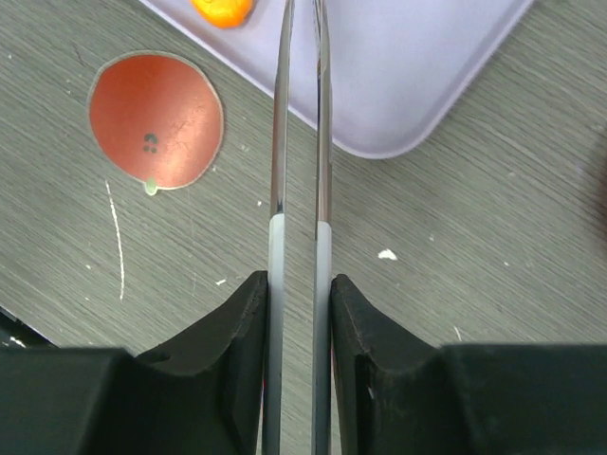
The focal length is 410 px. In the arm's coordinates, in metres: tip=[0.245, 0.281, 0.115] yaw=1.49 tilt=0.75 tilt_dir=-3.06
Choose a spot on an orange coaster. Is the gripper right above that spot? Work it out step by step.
Orange coaster: at (156, 104)
Where the gripper would land: (325, 240)
Offset right in the image ≈ -0.103 m
Offset up in the image ≈ 0.082 m
Image right, in the arm's axes = (cos(yaw), sin(yaw)) = (cos(1.49), sin(1.49)) = (0.081, 0.997)
Image up, in the arm's axes = (-sin(yaw), cos(yaw)) = (-0.997, 0.081)
Move = offset right × image right + offset up × image up = -0.103 × (0.081, 0.997) + 0.082 × (-0.997, 0.081) = (-0.090, -0.096) m
Goal = tip + move = (0.245, 0.281) + (-0.090, -0.096) = (0.155, 0.185) m
Distance to move = √((-0.090)² + (-0.096)²) = 0.132 m
Lined up (within 0.02 m)? 0.132 ≥ 0.02, so no
